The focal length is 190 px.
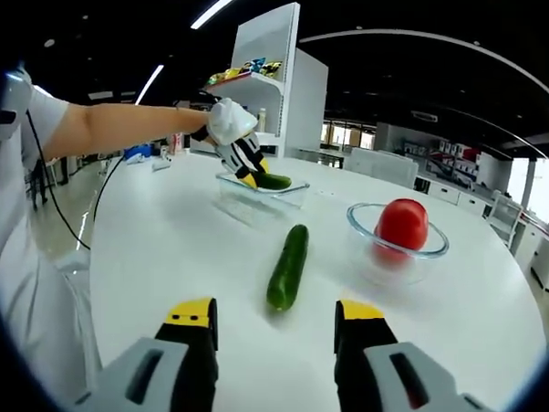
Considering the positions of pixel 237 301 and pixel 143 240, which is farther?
pixel 143 240

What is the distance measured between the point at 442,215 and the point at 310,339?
68.0 centimetres

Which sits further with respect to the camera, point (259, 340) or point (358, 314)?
point (259, 340)

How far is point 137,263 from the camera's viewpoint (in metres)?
0.202

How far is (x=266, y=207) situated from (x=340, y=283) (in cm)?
25.0

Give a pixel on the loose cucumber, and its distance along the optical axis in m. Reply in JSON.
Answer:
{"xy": [287, 266], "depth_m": 0.200}

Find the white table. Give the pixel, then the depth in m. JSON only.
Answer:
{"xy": [177, 254], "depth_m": 0.239}

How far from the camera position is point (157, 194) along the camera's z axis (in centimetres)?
45.8

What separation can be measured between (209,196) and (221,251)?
240 mm

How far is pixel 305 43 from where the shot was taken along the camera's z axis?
2.567m

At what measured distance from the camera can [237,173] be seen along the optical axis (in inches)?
14.89

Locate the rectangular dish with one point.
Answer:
[250, 197]

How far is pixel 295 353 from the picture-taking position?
0.411 feet

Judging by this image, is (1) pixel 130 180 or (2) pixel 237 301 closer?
(2) pixel 237 301

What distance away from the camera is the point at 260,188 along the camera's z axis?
0.450 m

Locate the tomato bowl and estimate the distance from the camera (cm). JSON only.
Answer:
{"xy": [368, 236], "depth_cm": 20.3}

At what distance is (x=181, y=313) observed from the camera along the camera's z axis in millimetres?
76

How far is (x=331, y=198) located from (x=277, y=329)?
43.8 cm

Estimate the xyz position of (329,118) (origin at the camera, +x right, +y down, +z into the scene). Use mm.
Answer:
(1724, -2770, 5456)

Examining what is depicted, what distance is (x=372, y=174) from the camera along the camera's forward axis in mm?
1052

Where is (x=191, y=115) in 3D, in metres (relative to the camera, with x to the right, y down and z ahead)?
(-0.160, -0.172, 0.314)
